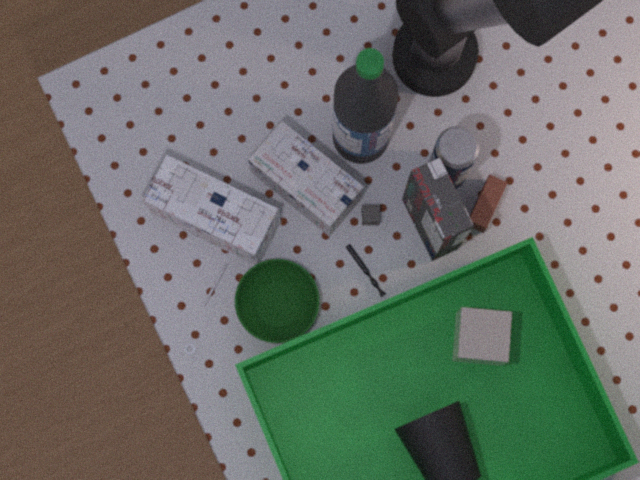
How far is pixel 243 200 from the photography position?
4.743 ft

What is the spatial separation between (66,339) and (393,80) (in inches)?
43.78

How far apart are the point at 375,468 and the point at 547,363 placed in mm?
257

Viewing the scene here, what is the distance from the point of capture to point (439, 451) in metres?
1.398

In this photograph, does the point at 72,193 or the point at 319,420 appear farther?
the point at 72,193

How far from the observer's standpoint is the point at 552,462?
1475mm

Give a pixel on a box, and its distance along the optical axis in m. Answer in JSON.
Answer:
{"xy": [305, 178], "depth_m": 1.470}

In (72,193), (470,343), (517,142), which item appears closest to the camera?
(470,343)

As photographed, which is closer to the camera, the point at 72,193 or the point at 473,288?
the point at 473,288

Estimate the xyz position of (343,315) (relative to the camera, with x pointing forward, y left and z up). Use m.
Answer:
(1.512, -0.030, -0.097)

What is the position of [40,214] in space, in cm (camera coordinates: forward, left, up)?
(228.7, 54.5, 5.0)

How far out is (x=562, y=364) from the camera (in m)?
1.497

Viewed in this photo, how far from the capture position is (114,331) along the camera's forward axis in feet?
7.367

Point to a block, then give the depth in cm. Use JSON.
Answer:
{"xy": [487, 202], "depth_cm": 150.7}

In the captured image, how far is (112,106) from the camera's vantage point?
1.563m

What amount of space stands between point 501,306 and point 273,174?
339 millimetres

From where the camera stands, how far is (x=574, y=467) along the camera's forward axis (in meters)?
1.474

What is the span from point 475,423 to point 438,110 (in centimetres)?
41.4

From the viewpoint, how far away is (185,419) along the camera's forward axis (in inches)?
87.22
